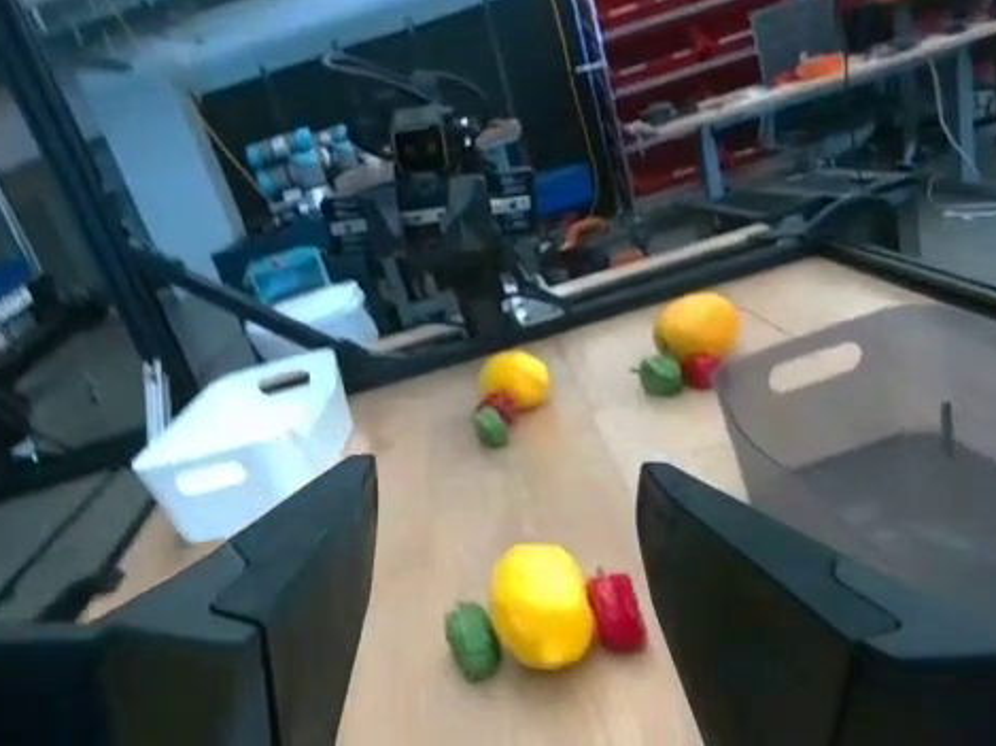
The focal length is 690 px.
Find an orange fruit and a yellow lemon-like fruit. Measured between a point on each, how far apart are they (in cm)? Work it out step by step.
Orange fruit: at (697, 319), depth ≈ 56.4 cm
Yellow lemon-like fruit: at (538, 608), depth ≈ 31.8 cm
Difference in the image plane ≈ 22.2 cm
Depth difference = 56.4 − 31.8 = 24.6 cm
Total distance = √(difference in the image plane² + depth difference²) = √(22.2² + 24.6²) = 33.1 cm
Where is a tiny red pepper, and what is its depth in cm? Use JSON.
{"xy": [612, 600], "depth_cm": 33.4}
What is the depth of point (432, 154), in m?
0.569
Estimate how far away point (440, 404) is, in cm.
68.7
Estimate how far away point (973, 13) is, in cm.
305.2
